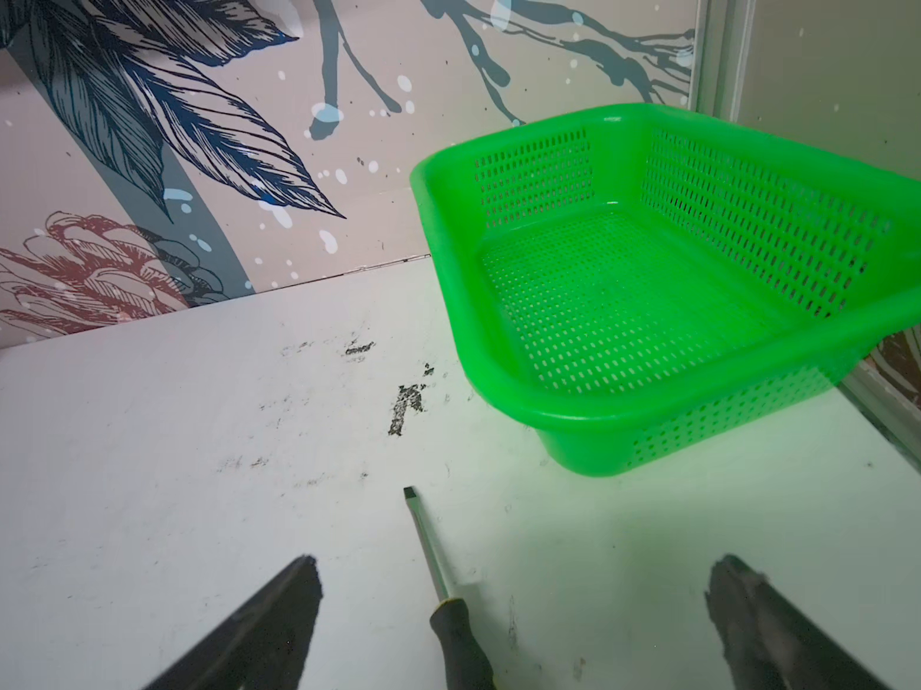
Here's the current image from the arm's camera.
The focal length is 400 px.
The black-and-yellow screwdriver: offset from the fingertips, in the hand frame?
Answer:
1.6cm to the left, 9.0cm down and 2.2cm forward in the gripper frame.
